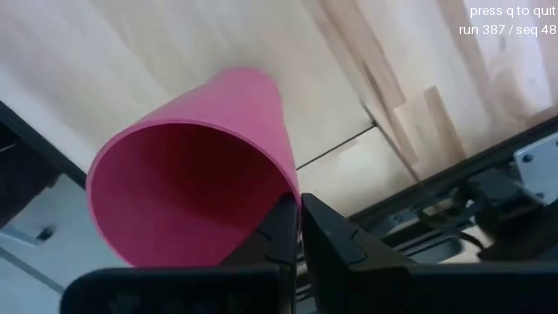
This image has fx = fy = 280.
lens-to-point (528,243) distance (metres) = 0.20
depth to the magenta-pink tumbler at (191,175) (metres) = 0.16
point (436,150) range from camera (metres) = 0.30
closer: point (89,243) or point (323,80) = point (323,80)
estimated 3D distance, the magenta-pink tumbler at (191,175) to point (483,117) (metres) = 0.28
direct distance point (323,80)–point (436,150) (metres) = 0.16
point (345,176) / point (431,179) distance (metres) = 0.09
